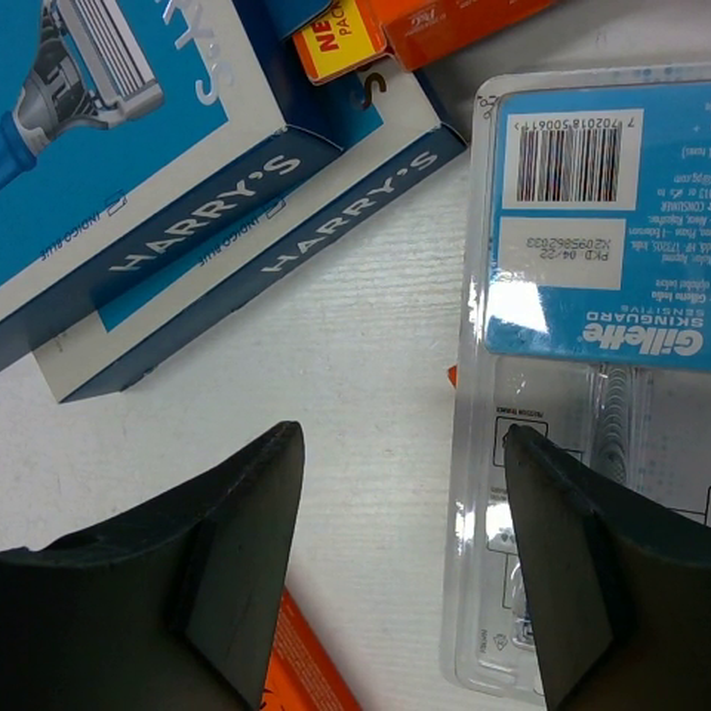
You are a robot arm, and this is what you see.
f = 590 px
How far does the Gillette blister pack at (665, 237) sit to either side of the jaws?
a: right 0.070 m b: left 0.070 m
a
how far is the orange box at (359, 30) away from the gripper tips
a: 0.193 m b: 0.110 m
b
From the fingertips, how far forward (along the gripper axis) is the Gillette blister pack at (665, 237)?
a: 0.017 m b: 0.037 m
b
